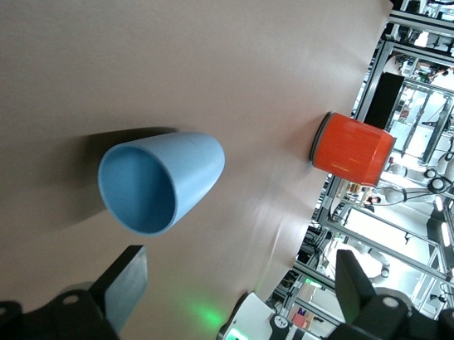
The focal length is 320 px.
Estimate how far the cup sits to the left or right of the gripper tips.
8.8 centimeters left.
depth from camera for the cup
31.7 centimeters.
